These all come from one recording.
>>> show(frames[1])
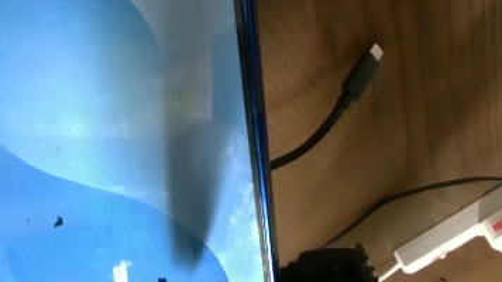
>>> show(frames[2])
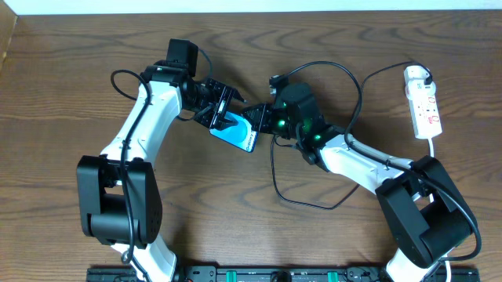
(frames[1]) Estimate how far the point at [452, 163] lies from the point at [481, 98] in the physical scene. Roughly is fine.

9 centimeters

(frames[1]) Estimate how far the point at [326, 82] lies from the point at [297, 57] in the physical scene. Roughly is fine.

3 centimeters

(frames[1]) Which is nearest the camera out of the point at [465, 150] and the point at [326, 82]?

The point at [326, 82]

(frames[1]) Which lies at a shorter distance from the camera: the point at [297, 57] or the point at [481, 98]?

The point at [297, 57]

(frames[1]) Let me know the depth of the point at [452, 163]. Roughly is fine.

38 centimeters

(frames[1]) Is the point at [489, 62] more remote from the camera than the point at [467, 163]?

No

